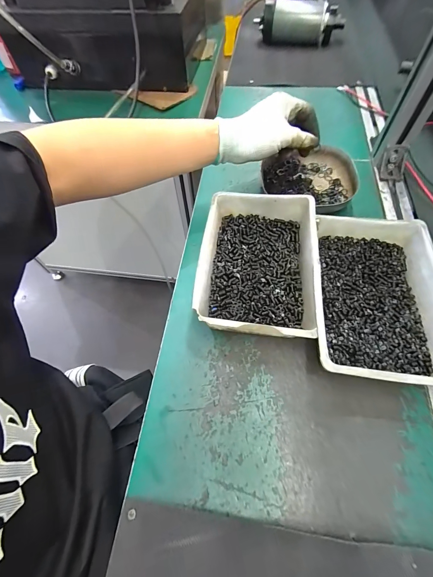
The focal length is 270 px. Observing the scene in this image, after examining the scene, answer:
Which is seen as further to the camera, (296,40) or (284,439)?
(296,40)

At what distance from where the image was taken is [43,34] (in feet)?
1.774

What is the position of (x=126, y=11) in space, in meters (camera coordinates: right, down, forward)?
(-0.165, -0.509, 0.489)

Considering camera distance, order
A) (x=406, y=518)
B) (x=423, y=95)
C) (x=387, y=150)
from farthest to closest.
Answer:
(x=387, y=150) > (x=423, y=95) > (x=406, y=518)

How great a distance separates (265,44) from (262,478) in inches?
38.30

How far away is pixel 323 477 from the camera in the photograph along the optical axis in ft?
0.844

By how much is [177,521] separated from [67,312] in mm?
1103

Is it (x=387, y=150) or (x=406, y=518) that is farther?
(x=387, y=150)

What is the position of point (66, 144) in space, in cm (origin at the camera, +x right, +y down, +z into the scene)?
(-16.1, -15.4, 28.5)

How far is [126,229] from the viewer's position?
911 millimetres

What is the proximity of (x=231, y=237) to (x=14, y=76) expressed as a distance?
72.3 centimetres

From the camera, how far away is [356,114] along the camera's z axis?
0.547m

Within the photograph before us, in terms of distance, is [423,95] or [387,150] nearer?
[423,95]

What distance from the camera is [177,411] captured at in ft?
0.955

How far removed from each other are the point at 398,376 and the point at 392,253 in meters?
0.178

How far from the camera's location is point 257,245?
0.374 metres

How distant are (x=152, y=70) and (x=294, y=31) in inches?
17.24

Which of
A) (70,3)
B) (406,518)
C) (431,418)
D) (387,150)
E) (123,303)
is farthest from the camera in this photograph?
(123,303)

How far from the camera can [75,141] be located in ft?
0.937

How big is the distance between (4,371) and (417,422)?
394 millimetres

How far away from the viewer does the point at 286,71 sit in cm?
73.5

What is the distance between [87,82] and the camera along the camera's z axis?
0.602m

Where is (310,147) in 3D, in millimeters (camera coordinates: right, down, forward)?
(135, -201, 382)
